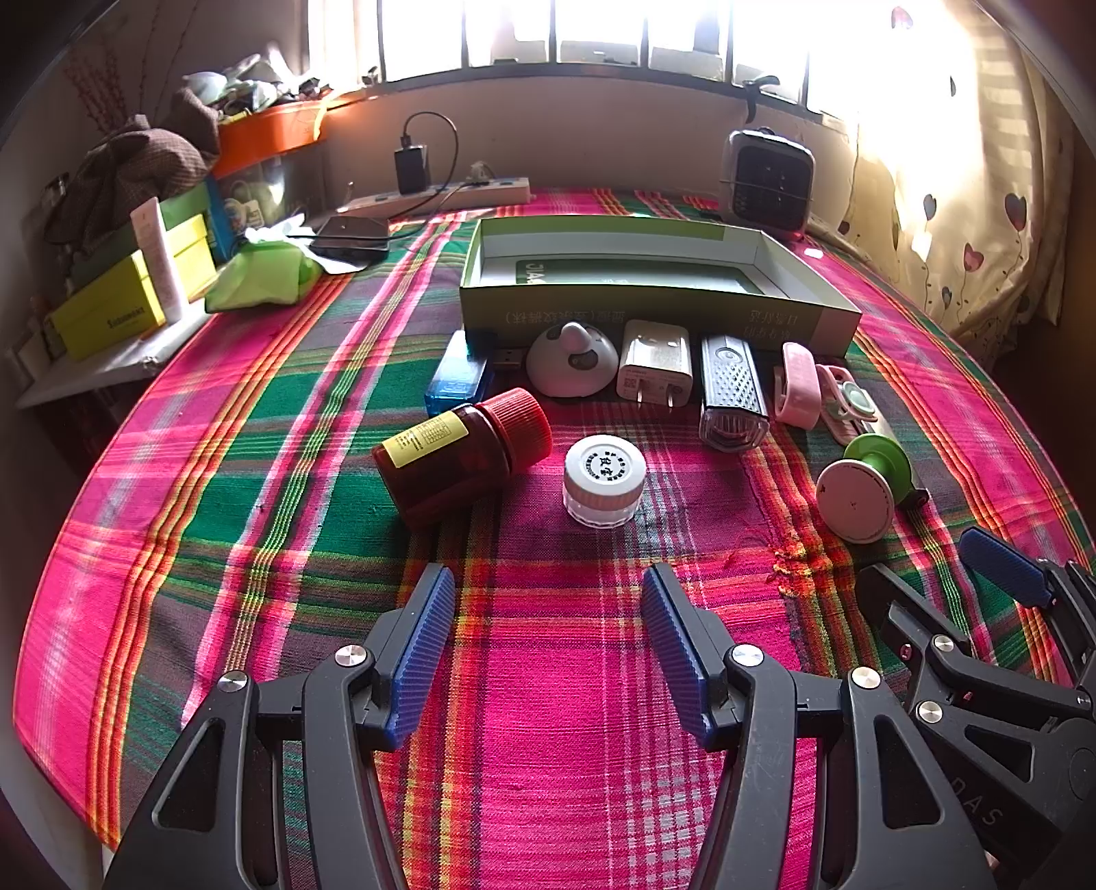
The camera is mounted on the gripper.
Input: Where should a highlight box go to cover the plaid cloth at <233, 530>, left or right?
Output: left
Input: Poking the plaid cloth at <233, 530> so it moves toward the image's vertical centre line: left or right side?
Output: left
